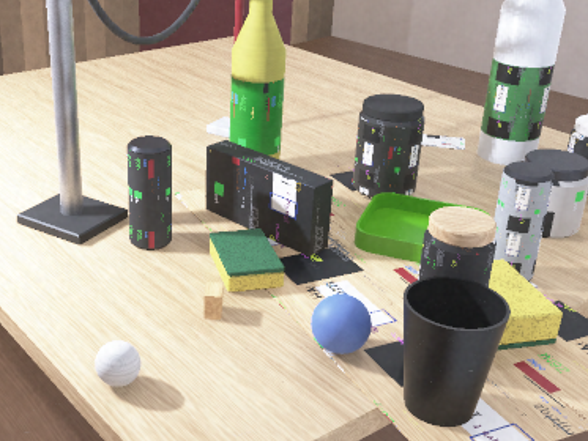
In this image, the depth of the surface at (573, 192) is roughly 1.079 meters.
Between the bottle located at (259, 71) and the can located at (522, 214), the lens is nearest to the can.
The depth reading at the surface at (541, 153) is 1.119 meters.
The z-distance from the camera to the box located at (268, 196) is 1.036 meters.
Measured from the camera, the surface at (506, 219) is 0.964 meters away.
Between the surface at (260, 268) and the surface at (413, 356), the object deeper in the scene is the surface at (260, 268).
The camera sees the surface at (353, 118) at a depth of 1.499 meters.
